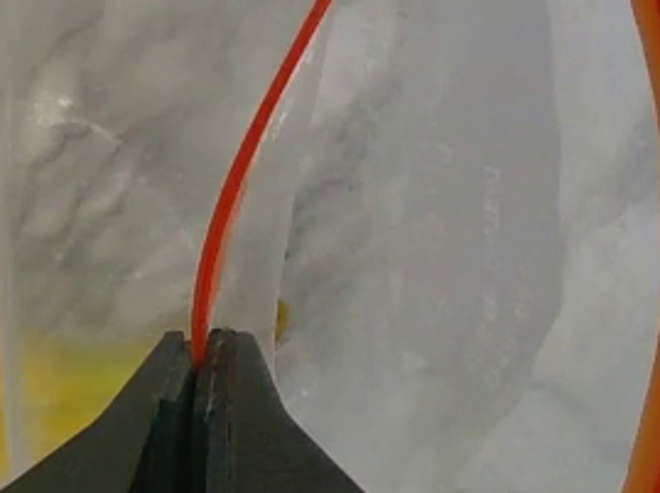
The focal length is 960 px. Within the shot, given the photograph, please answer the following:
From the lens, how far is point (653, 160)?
1.069 feet

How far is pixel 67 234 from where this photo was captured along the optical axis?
0.284 m

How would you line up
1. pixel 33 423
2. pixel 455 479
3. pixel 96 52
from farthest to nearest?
pixel 455 479 > pixel 96 52 > pixel 33 423

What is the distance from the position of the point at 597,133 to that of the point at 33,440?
202 millimetres

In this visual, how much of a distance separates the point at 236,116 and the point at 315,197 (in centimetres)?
3.5

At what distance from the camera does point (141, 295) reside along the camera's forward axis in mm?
288

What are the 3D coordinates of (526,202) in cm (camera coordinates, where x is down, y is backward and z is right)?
(-1.4, -31.7, 6.3)

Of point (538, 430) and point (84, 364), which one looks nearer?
point (84, 364)

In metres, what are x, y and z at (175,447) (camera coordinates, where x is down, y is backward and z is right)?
(0.020, -0.095, -0.015)

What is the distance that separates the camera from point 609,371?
12.58 inches

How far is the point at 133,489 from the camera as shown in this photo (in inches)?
3.35

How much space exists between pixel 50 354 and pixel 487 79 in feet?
0.532

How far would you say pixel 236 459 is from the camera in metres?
0.092

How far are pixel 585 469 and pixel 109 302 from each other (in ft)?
0.527

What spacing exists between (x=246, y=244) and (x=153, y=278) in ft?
0.101

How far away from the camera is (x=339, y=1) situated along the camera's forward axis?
1.010 ft

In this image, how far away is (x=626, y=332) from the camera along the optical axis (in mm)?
321

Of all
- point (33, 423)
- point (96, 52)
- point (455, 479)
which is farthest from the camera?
point (455, 479)

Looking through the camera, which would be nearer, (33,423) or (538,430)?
(33,423)

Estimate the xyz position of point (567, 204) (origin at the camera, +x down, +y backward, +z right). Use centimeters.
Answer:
(-1.4, -31.9, 7.7)

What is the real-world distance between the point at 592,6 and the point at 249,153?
0.411 feet

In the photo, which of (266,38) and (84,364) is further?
(266,38)

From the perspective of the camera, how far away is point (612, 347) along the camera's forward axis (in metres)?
0.320
